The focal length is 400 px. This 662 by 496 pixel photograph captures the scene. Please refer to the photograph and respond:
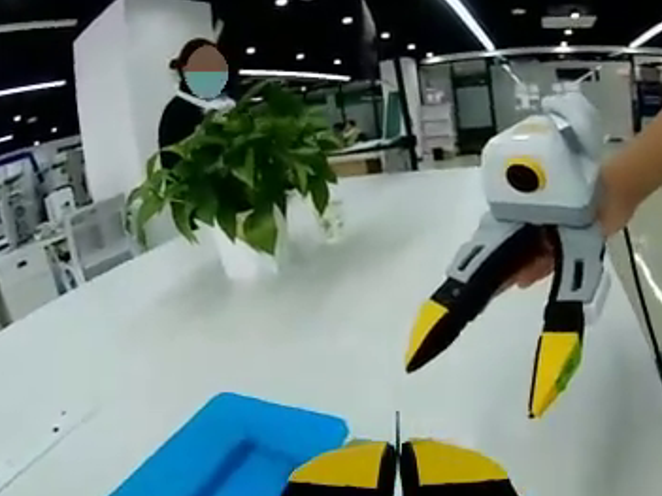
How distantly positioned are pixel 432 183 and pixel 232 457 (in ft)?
4.028

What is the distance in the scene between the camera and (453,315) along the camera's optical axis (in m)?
0.246

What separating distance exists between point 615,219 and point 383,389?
0.251 meters

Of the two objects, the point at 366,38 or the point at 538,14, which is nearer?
the point at 366,38

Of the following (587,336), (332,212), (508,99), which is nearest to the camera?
(587,336)

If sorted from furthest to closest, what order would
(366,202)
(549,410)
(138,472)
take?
(366,202), (549,410), (138,472)

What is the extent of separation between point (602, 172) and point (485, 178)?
0.084 metres

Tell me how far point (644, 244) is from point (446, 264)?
290.9cm

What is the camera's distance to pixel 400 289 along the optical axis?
1.835 feet

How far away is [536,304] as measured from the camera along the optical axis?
435 mm

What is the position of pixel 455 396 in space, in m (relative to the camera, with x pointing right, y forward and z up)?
(0.106, 0.318, -0.131)

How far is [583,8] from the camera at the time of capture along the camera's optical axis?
12.597 feet

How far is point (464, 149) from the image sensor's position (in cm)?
552.4

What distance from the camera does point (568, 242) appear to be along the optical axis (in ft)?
0.718

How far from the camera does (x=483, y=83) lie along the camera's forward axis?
509.2 cm

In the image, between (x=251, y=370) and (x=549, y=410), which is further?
(x=251, y=370)

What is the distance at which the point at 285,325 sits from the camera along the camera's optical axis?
519 millimetres

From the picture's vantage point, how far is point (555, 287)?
0.684 ft

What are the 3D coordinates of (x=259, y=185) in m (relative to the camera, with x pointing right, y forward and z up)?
(-0.114, 0.619, 0.098)

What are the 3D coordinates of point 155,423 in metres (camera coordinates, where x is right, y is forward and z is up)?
(-0.185, 0.351, -0.173)

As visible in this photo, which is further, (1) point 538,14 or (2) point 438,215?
(1) point 538,14

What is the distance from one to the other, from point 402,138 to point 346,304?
5.144 ft

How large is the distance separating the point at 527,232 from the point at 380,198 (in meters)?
1.004
